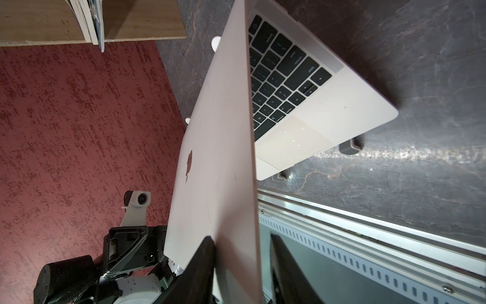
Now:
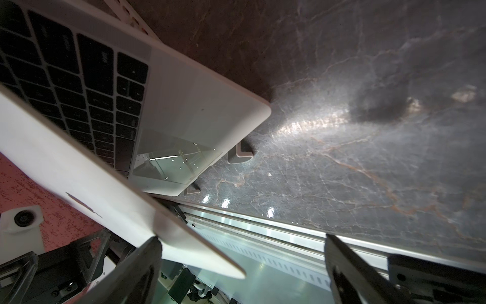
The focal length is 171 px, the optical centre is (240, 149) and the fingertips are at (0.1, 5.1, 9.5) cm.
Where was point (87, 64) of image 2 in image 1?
[297, 72]
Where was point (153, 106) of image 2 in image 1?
[312, 100]
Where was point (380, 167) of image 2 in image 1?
out of view
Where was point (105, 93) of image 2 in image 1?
[290, 89]
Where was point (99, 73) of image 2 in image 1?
[299, 77]
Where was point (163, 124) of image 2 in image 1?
[308, 114]
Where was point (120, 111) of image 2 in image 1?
[288, 101]
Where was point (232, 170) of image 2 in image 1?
[331, 162]
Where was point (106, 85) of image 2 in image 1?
[296, 84]
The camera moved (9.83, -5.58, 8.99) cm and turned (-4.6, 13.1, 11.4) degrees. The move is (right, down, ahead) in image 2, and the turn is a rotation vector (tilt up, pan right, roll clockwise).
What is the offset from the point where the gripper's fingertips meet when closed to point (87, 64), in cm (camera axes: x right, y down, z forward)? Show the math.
Same point in image 1: (297, 72)
Lens distortion: small
With the camera's turn undone = (297, 72) rotated by (4.6, -13.1, -11.4) degrees = (240, 52)
Parallax in x = 240 − 87 = 153 px
Pixels from centre = 240 − 240 = 0 px
Depth = (focal length × move right − pixels from centre × move ahead) / parallax = (171 × 9.83 − 0 × 8.99) / 153 = (1680.93 − 0) / 153 = 1680.93 / 153 = 11.0 cm
Right of the camera ≈ -9.9 cm
Down from the camera ≈ -5.1 cm
From the fingertips = (right, down, depth) − fingertips = (-9.9, -5.1, 11.0) − (0.1, 5.1, 9.5) = (-10.0, -10.2, 1.5) cm
Is that point where the fingertips would close? no
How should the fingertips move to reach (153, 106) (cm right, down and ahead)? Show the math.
Same point in image 1: (312, 100)
Lens distortion: small
With the camera's turn undone = (312, 100) rotated by (4.6, -13.1, -11.4) degrees = (259, 79)
Parallax in x = 259 − 153 = 106 px
Pixels from centre = 259 − 240 = 19 px
Depth = (focal length × move right − pixels from centre × move ahead) / parallax = (171 × 9.83 − 19 × 8.99) / 106 = (1680.93 − 170.81) / 106 = 1510.12 / 106 = 14.2 cm
Right of the camera ≈ -7.3 cm
Down from the camera ≈ -3.4 cm
From the fingertips = (right, down, depth) − fingertips = (-7.3, -3.4, 14.2) − (0.1, 5.1, 9.5) = (-7.4, -8.5, 4.7) cm
Is that point where the fingertips would close? no
